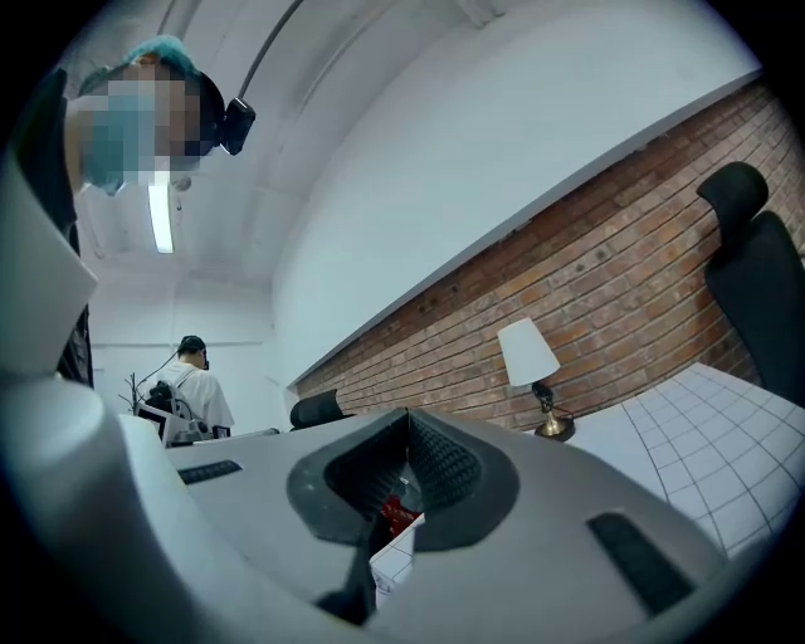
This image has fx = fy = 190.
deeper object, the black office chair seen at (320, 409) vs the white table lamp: The black office chair.
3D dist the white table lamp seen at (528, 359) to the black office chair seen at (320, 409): 96 cm.
